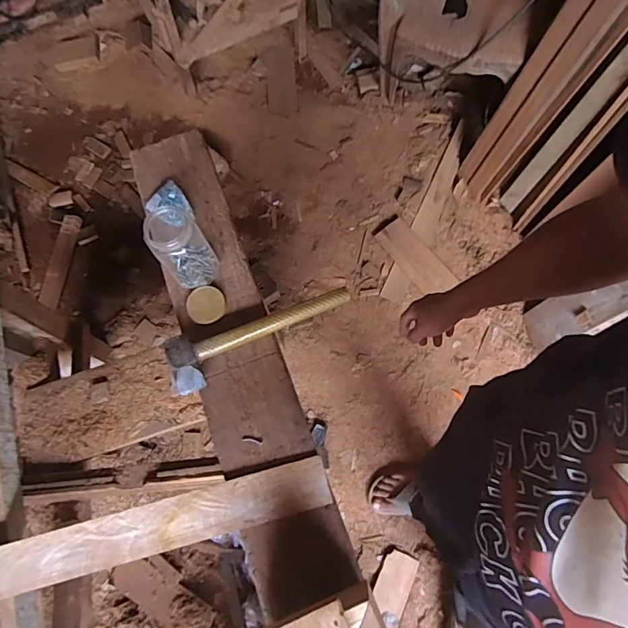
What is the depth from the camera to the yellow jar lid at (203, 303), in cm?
74.1
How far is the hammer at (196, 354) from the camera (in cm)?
71.1
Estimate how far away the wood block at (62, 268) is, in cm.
153.2
